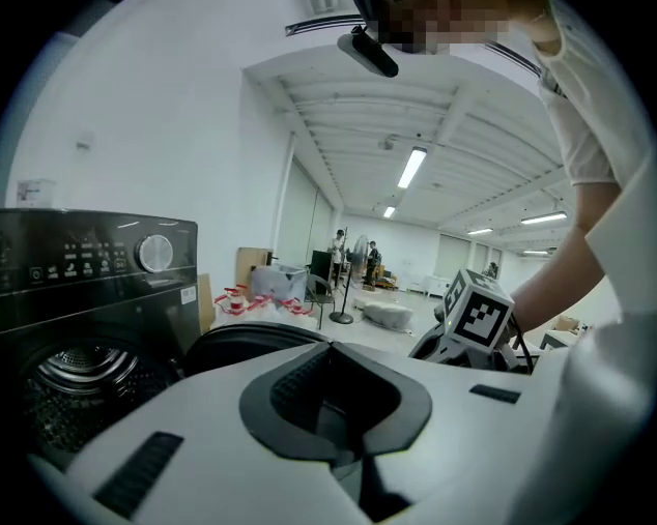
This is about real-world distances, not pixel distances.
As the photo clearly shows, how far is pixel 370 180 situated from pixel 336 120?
6.418ft

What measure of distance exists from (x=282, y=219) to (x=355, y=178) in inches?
87.24

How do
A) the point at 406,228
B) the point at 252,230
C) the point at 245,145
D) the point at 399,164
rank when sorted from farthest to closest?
the point at 406,228, the point at 399,164, the point at 252,230, the point at 245,145

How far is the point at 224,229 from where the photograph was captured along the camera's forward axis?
4.164 ft

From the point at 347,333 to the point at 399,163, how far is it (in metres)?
3.10

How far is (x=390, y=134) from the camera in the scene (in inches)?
71.16

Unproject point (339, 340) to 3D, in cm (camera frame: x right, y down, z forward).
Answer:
(14.8, 105.6, 197.2)

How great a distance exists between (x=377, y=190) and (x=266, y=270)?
364.0cm

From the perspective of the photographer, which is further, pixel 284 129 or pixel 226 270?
pixel 284 129

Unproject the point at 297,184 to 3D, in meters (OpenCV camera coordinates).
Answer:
(-0.590, -1.513, 2.809)

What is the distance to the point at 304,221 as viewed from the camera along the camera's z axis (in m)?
3.45

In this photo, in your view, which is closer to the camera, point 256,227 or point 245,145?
point 245,145

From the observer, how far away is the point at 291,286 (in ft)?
5.42

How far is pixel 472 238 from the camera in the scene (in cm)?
466.8

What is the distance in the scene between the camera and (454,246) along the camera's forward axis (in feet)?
15.88

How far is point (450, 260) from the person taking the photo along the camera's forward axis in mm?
4866

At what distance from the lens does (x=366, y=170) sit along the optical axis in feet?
10.03

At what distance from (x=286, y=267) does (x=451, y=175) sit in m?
3.37

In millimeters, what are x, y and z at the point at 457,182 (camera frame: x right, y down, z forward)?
(2598, -1619, 2413)

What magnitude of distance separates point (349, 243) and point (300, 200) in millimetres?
2780

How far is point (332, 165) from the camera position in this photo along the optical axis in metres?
3.11

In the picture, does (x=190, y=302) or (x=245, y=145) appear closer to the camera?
(x=190, y=302)

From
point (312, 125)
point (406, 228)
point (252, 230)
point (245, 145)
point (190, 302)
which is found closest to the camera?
point (190, 302)
